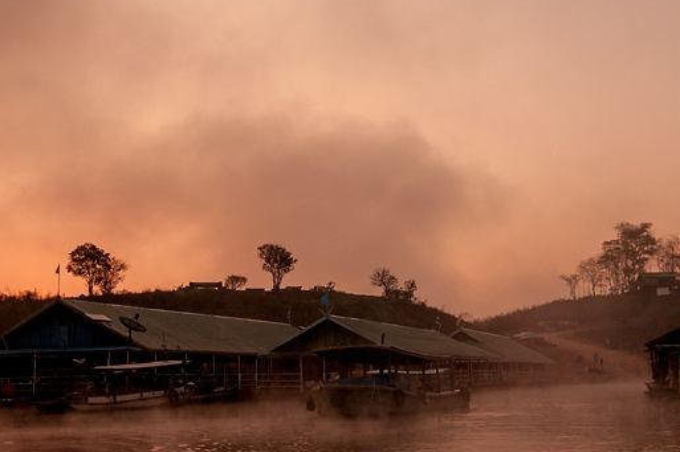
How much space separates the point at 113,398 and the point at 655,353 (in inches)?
1328

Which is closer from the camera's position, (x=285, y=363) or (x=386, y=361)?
(x=386, y=361)

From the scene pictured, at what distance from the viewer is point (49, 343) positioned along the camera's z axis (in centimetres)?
4877

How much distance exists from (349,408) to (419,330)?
34.5m

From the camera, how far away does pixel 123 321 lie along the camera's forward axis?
156 ft

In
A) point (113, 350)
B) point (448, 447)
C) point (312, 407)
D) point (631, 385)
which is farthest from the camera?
point (631, 385)

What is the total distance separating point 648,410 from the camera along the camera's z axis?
3571 cm

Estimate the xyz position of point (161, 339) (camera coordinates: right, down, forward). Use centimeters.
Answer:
(-965, 624, 4745)

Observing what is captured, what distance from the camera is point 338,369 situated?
5706 centimetres

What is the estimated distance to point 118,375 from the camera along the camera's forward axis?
159 ft

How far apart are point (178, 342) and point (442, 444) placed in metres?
27.5

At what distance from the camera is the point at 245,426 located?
3222cm

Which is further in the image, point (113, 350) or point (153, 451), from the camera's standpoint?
point (113, 350)

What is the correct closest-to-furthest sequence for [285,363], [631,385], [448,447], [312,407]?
[448,447], [312,407], [285,363], [631,385]

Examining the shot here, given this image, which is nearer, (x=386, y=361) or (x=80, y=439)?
(x=80, y=439)

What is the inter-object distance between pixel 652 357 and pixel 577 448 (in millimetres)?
39072

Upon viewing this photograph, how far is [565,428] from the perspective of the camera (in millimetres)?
27816

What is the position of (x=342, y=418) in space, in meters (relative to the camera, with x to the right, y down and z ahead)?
(0.12, 7.78, 34.73)

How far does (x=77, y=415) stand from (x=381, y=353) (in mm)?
13895

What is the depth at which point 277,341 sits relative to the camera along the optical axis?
6287 centimetres

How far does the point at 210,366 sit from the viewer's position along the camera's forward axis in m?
53.0

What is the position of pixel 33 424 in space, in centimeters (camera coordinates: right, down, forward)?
(-1215, 796, 3491)

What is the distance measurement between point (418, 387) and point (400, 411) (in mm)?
5706
